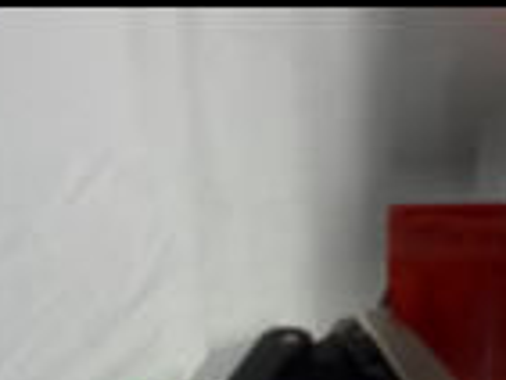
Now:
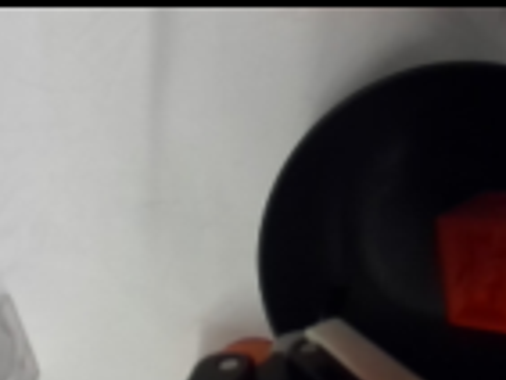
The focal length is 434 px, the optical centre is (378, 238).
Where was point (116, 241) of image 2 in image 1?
[364, 279]
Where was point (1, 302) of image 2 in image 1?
hidden
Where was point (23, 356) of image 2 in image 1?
out of view
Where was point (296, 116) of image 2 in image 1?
[505, 158]
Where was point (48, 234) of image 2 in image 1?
[310, 280]
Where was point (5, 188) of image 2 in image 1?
[277, 248]
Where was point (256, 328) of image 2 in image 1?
hidden
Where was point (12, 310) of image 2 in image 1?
hidden
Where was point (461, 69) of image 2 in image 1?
out of view
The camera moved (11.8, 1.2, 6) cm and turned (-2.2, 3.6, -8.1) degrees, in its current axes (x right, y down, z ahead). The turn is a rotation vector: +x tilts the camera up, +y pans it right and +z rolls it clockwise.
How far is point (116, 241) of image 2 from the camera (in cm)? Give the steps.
Same point in image 1: (364, 279)
Lens distortion: small
Corrected for the turn = (364, 279) rotated by (2.2, -3.6, 8.1) degrees = (332, 258)
Shift in x = 332 − 116 = 216 px
Pixels from centre = 332 − 378 = -46 px
Depth = (focal length × move right − pixels from centre × move ahead) / shift = (434 × 11.8 − (-46) × 6) / 216 = (5121.2 − (-276)) / 216 = 5397.2 / 216 = 25.0 cm
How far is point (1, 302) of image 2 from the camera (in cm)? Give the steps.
Same point in image 1: hidden, so can't triangulate
Depth by eye ≈ 25.3 cm
